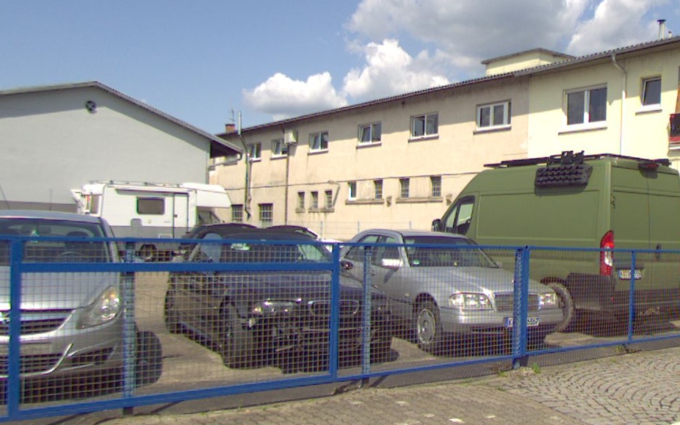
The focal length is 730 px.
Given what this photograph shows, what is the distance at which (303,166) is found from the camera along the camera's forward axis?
3994cm

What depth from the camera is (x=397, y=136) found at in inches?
1298

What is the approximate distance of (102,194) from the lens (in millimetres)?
26595

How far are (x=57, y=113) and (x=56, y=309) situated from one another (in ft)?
95.1

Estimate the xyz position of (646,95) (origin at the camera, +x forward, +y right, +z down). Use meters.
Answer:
(22.09, 9.66, -3.59)

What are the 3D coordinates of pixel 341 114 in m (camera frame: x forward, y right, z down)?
(36.96, 0.18, -4.71)

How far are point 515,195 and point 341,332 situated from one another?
493 cm

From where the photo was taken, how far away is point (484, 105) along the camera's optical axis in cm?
2841

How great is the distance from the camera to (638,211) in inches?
395

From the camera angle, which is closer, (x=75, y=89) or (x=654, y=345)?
(x=654, y=345)

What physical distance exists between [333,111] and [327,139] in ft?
6.67

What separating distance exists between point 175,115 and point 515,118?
1650 cm

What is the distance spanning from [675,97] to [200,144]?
22507mm

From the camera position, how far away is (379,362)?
7646 millimetres

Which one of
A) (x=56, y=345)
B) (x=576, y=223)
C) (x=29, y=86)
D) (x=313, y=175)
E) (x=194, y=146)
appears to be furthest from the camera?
(x=313, y=175)

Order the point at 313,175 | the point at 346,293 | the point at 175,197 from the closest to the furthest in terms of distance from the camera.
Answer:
the point at 346,293 → the point at 175,197 → the point at 313,175

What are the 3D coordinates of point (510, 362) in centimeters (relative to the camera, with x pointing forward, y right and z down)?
(767, 185, 157)

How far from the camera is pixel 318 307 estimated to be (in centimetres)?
689

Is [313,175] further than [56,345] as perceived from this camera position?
Yes

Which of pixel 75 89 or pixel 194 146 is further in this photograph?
pixel 194 146

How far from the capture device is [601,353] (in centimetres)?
841

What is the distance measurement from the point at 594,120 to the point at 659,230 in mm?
14363

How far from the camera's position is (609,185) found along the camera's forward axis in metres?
9.74
